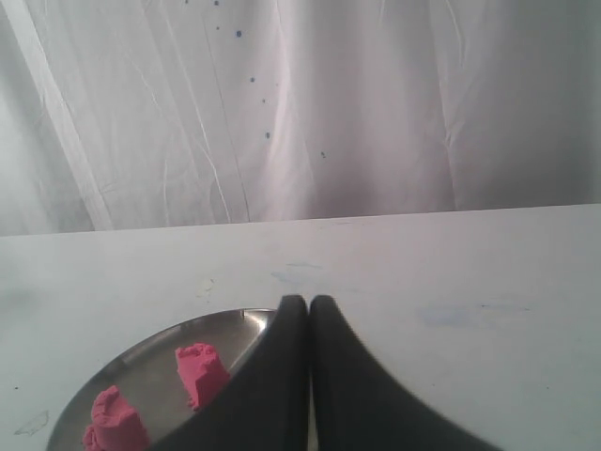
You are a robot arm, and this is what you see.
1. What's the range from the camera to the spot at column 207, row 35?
The camera is 0.697 metres from the spot at column 207, row 35.
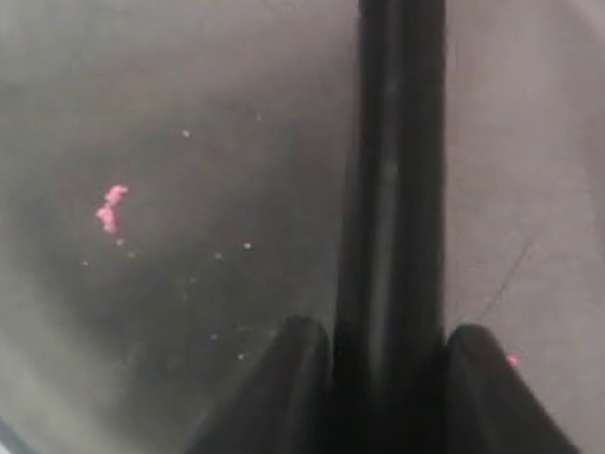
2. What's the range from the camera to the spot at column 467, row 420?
The camera is 0.092 metres from the spot at column 467, row 420.
